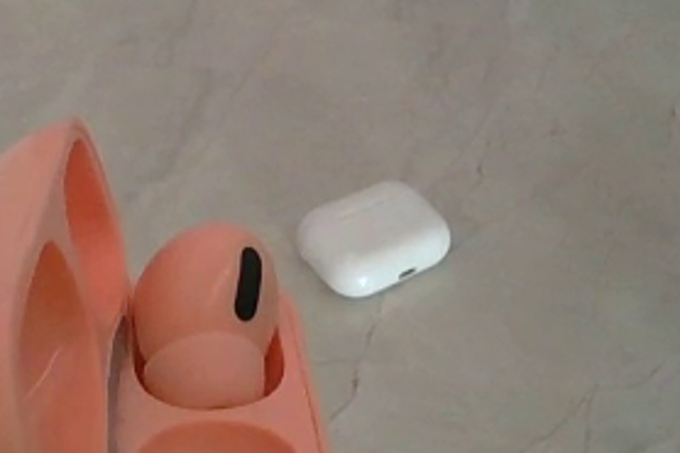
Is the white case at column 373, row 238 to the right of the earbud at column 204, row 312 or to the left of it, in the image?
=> Right
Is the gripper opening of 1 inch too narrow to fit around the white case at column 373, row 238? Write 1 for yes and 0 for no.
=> 1
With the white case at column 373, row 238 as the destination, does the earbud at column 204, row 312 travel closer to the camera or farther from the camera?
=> Farther
